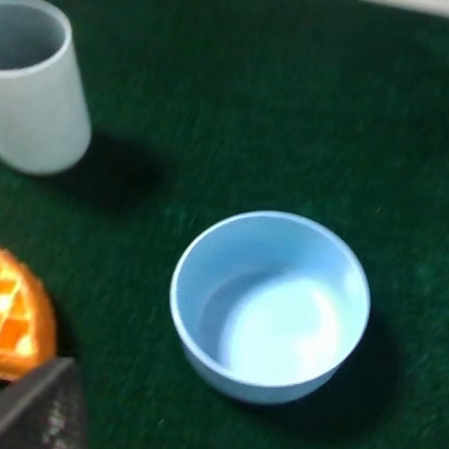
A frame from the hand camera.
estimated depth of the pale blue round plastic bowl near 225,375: 320 millimetres
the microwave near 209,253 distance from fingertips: No microwave visible
